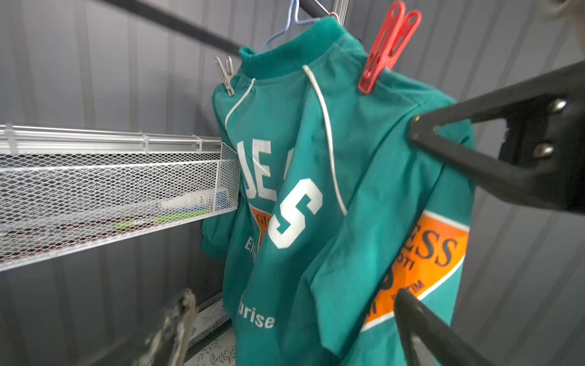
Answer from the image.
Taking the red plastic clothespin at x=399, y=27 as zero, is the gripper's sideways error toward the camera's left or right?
left

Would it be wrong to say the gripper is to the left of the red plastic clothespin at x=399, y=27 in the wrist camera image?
no

